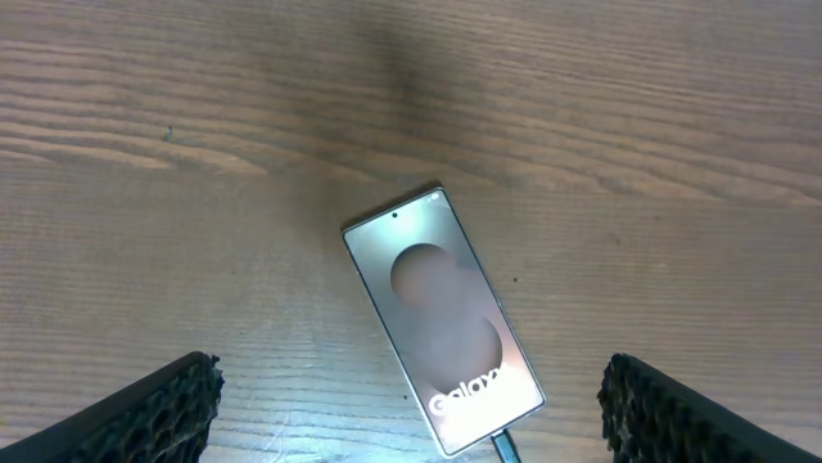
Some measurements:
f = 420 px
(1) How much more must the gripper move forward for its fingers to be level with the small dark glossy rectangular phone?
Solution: I'd say 15.0 centimetres.
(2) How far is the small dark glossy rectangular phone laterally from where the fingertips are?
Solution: Estimate: 1.7 centimetres to the right.
